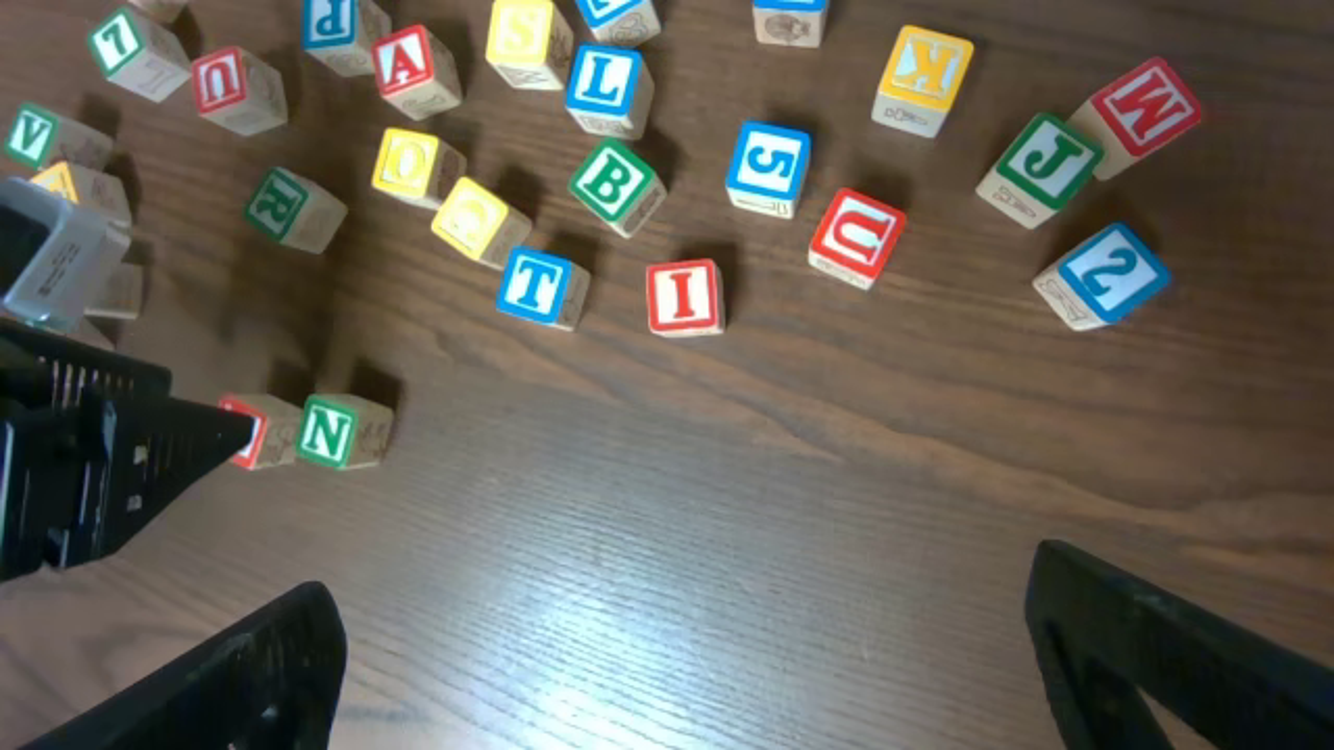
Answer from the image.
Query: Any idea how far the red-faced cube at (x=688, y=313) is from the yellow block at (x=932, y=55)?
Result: around 144 millimeters
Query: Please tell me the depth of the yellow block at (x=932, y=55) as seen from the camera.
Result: around 272 millimeters
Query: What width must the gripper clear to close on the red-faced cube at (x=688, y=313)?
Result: around 31 millimeters
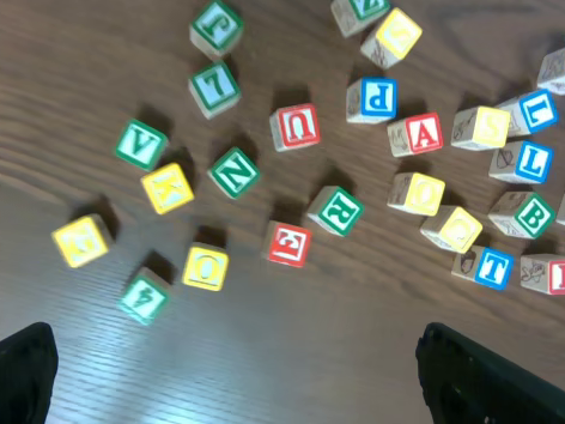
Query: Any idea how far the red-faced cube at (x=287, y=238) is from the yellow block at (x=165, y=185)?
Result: around 103 millimeters
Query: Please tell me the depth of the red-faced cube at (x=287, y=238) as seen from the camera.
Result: around 306 millimeters
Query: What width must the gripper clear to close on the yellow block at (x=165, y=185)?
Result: around 30 millimeters
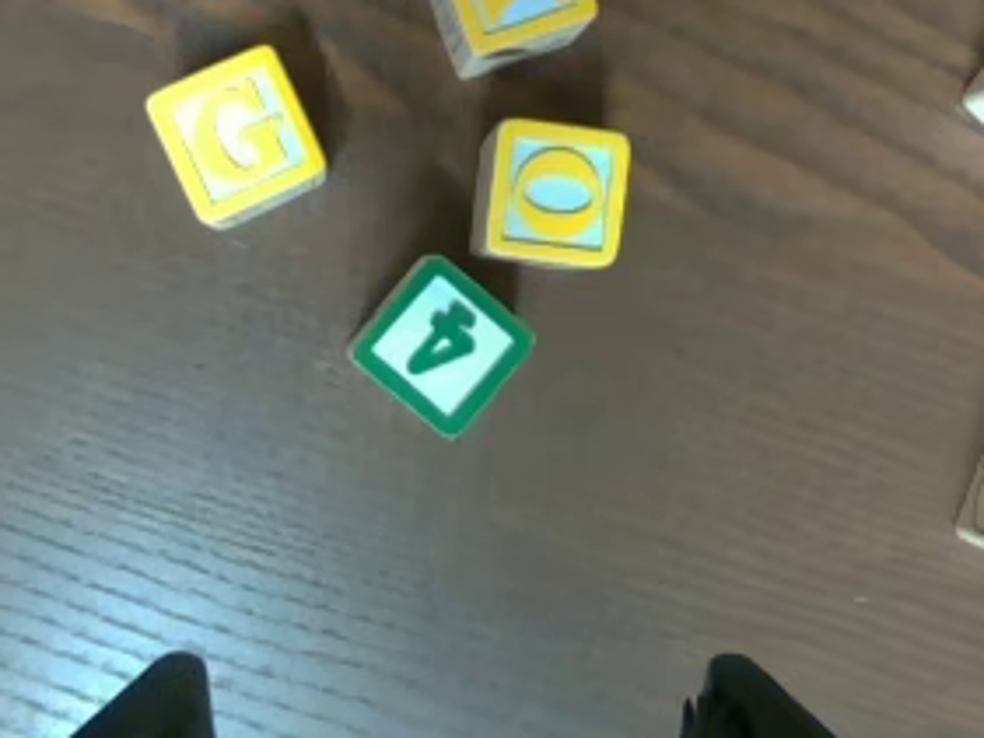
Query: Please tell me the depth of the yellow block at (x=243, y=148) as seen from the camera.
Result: around 243 millimeters
